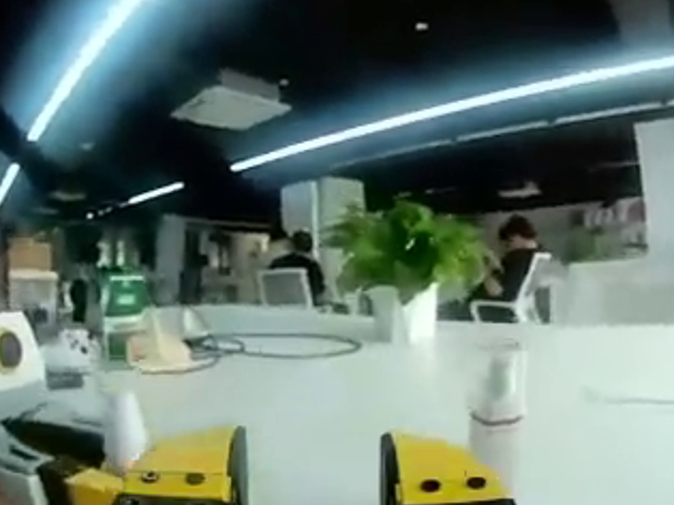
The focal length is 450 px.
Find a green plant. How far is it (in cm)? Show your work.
Pixel: (407, 247)
Endpoints: (346, 263), (477, 233)
Size in pixels = √((477 - 346)² + (263 - 233)²) = 134 px
True size ≈ 29.5 cm
Depth = focal length · true size / size in pixels = 450 · 29.5 / 134 = 99.1 cm
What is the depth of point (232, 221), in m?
5.722
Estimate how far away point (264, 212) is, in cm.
577.3
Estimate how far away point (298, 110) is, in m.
4.432
